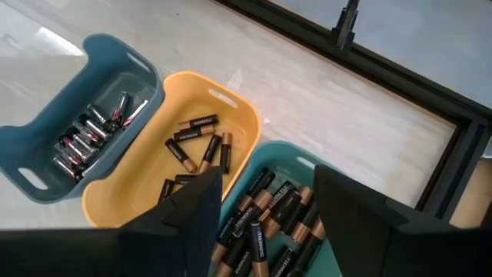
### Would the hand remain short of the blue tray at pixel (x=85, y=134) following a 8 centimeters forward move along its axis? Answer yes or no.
Yes

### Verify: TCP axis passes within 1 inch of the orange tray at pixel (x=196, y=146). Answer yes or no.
No

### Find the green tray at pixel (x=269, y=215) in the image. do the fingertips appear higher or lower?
Higher

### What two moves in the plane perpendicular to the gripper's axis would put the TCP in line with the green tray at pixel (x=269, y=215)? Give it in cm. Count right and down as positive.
(1.2, 9.6)

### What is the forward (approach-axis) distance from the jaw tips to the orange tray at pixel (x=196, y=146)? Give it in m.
0.150

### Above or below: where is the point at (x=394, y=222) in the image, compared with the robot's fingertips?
Below

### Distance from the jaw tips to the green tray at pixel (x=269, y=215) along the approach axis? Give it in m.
0.098

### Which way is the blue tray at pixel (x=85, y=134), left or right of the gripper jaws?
left

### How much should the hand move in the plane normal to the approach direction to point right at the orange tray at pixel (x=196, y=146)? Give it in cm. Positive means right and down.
(-6.3, 4.7)

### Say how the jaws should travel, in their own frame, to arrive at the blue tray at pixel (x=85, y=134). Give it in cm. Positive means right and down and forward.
(-18.8, 3.8, 16.1)

